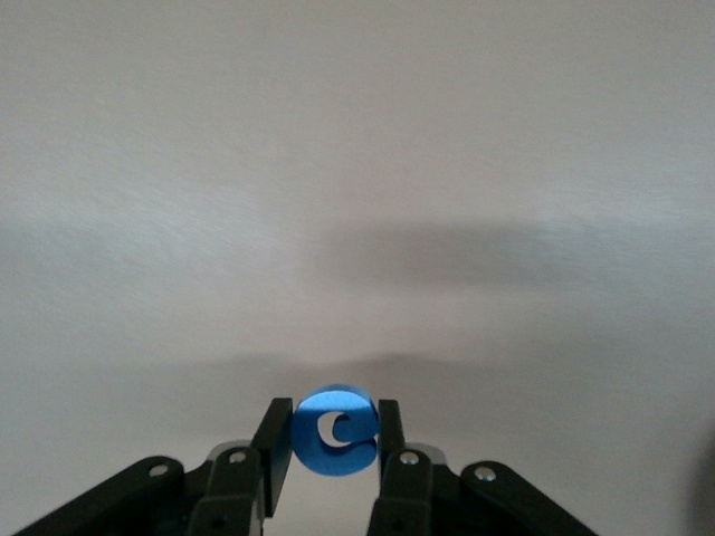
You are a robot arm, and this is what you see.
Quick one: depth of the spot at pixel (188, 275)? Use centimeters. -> 21.2
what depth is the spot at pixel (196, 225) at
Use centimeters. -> 21.1
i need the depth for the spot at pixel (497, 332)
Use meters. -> 0.217
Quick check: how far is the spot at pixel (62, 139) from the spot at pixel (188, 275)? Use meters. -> 0.089
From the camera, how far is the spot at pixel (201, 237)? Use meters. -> 0.211
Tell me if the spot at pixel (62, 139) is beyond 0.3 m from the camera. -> no
